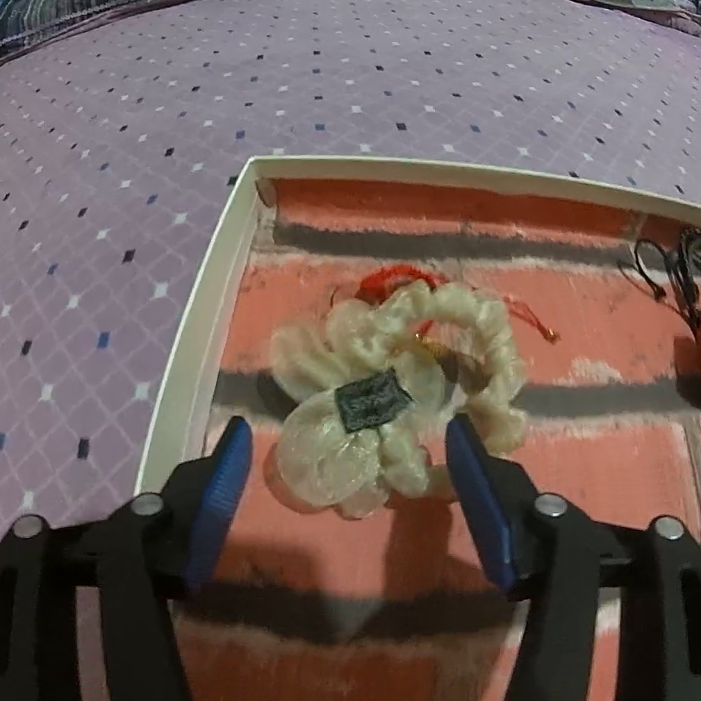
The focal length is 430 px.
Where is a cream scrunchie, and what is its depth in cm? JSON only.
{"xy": [393, 394], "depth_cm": 13.1}
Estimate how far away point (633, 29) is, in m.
0.543
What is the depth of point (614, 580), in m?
0.060
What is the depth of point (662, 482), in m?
0.125
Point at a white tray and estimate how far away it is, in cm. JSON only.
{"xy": [219, 299], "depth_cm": 16.2}
